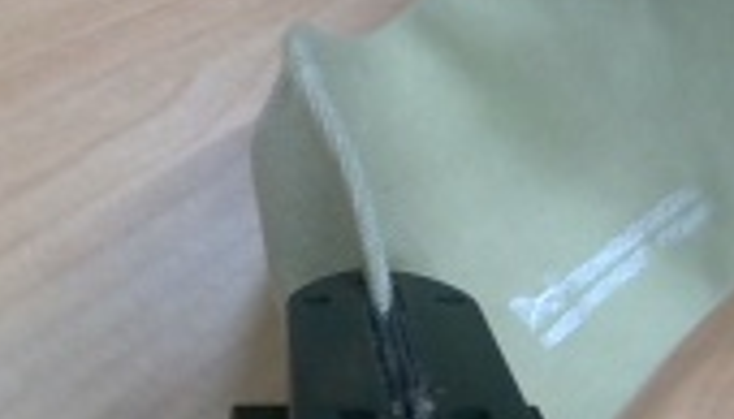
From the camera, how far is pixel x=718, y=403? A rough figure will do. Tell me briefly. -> The estimated depth of pixel x=718, y=403 from the camera is 18 centimeters.
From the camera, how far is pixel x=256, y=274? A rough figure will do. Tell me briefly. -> The estimated depth of pixel x=256, y=274 from the camera is 17 centimeters.
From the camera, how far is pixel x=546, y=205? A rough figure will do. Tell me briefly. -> The estimated depth of pixel x=546, y=205 from the camera is 18 centimeters.
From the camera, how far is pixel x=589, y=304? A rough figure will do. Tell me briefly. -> The estimated depth of pixel x=589, y=304 from the camera is 18 centimeters.
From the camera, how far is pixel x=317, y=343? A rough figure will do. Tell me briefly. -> The estimated depth of pixel x=317, y=343 from the camera is 10 centimeters.
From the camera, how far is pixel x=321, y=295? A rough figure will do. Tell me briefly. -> The estimated depth of pixel x=321, y=295 from the camera is 11 centimeters.
